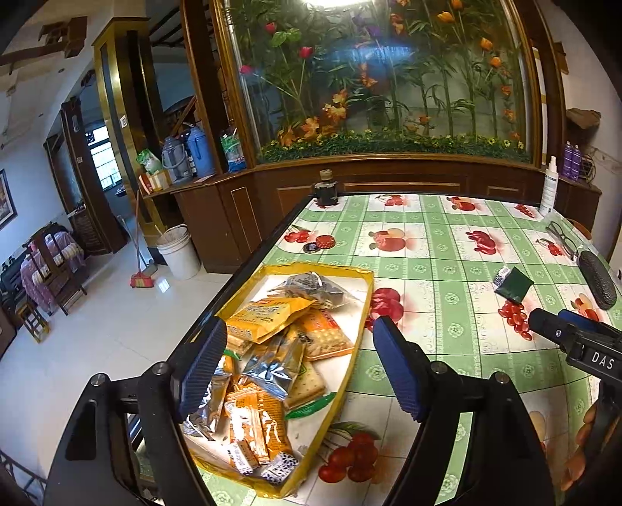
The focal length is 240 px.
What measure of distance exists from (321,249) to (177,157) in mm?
1446

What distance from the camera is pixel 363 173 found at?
4.033ft

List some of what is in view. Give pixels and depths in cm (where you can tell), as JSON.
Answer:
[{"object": "shallow yellow cardboard tray", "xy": [360, 311]}, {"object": "red-headed broom", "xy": [141, 277], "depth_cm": 191.1}, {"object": "small white patterned wrapped sweet", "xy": [502, 275], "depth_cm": 27.2}, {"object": "green-checked fruit-print cloth", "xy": [435, 249], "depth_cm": 39.6}, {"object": "white plastic bucket", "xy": [180, 252], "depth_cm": 175.0}]

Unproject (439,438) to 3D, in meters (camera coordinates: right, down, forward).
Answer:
(0.037, 0.048, 0.041)

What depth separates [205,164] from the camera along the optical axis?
147.7 cm

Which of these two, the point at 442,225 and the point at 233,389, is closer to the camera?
the point at 233,389

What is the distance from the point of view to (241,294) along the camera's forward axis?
1.149 ft

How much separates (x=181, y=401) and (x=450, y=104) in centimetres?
150.4

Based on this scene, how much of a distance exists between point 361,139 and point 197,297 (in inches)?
60.24

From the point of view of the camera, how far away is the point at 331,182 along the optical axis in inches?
25.15

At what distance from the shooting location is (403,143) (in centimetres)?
112.8

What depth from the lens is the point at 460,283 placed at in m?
0.31

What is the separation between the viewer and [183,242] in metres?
1.74

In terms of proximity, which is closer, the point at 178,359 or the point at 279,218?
the point at 178,359

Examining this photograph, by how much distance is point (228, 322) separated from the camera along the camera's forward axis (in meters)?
0.27

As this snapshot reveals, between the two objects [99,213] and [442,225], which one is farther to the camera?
[99,213]

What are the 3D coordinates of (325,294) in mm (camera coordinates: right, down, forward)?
(31, 45, 278)

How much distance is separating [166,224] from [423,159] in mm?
2019
